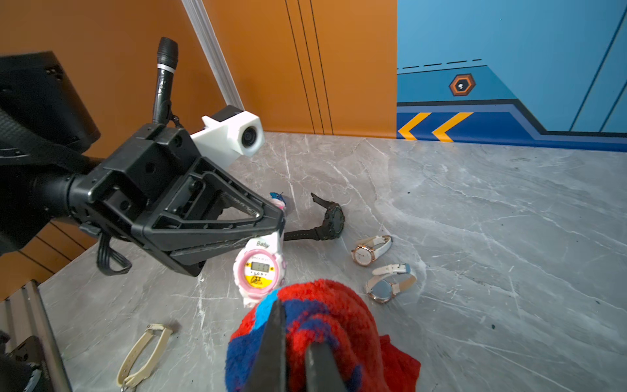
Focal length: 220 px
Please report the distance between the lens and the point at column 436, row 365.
About 23.6 centimetres.
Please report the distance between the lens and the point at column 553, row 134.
About 44.0 centimetres.
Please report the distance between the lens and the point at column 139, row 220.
About 13.6 centimetres.
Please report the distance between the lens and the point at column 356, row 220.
About 41.3 centimetres.
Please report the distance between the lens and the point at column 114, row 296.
About 42.3 centimetres.
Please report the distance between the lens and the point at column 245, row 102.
About 87.1 centimetres.
